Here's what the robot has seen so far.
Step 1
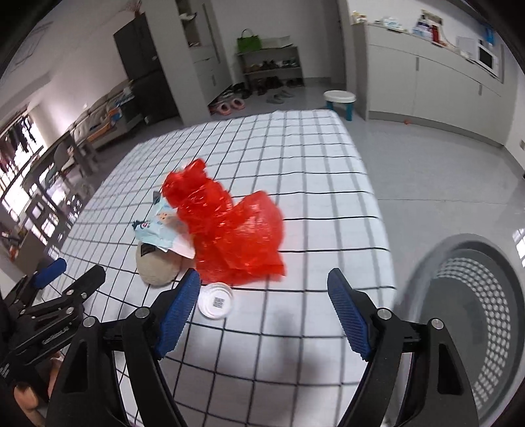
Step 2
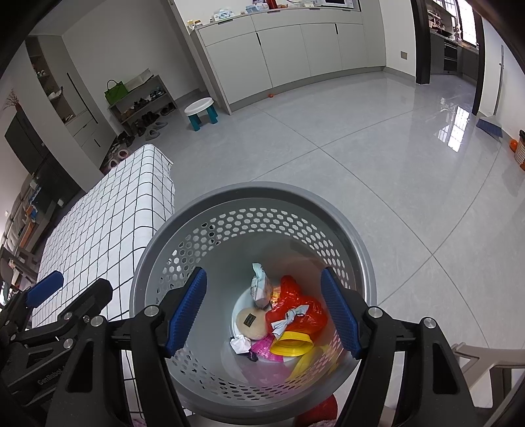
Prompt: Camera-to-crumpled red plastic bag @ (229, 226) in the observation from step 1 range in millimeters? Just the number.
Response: 181

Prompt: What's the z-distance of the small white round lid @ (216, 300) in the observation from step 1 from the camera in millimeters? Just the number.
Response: 201

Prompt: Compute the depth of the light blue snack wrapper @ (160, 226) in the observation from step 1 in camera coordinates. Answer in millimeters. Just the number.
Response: 192

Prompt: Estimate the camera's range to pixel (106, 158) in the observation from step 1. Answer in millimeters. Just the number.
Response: 2173

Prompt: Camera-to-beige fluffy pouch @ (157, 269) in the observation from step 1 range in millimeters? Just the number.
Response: 201

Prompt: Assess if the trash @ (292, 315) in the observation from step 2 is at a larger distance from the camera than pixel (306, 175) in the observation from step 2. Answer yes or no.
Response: no

